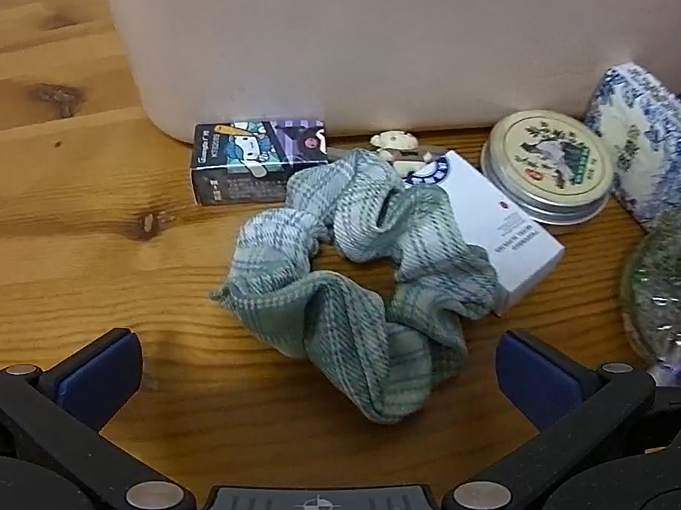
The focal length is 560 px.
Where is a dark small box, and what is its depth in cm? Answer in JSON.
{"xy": [240, 159], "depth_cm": 20.2}
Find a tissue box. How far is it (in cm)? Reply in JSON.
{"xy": [670, 162], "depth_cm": 18.0}
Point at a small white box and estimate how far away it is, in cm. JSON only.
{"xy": [521, 249], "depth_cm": 18.2}
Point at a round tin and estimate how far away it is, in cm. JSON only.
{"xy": [545, 159], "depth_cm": 20.2}
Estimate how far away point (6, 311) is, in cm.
18.5
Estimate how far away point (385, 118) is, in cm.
22.1
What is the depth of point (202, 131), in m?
0.211
